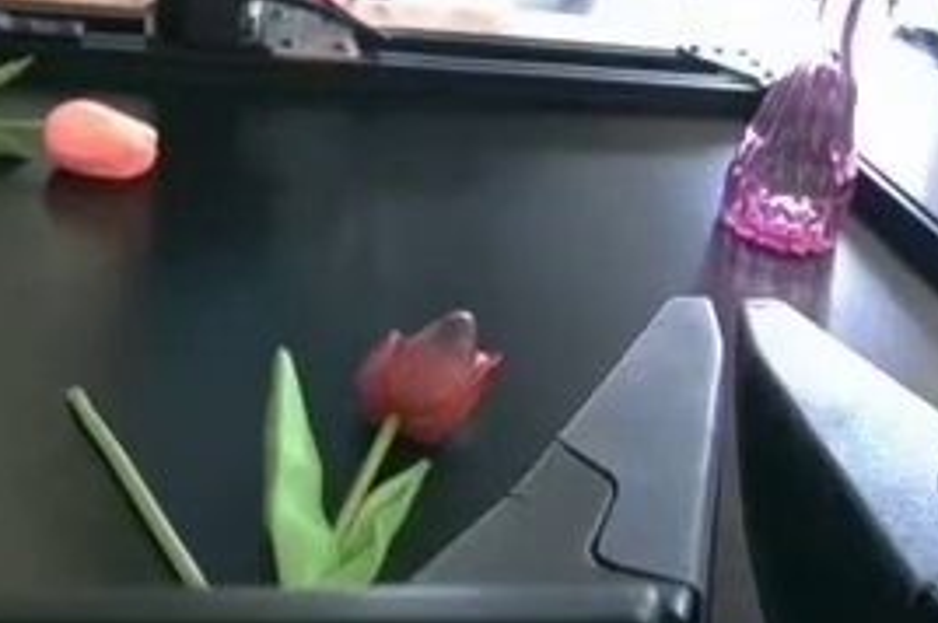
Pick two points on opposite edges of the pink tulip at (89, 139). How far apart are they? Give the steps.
Real size ≈ 4.6 cm
Endpoints: (48, 125), (151, 160)
Size in the image = sqrt((151 - 48)^2 + (160 - 125)^2) = 109 px
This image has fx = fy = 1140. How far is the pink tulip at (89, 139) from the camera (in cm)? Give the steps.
Distance = focal length * real size / size in the image = 1140 * 4.6 / 109 = 48.1 cm
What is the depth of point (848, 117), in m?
0.585
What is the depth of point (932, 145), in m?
3.190
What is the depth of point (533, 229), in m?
0.561
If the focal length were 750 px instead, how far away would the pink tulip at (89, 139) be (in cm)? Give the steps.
Distance = focal length * real size / size in the image = 750 * 4.6 / 109 = 31.7 cm
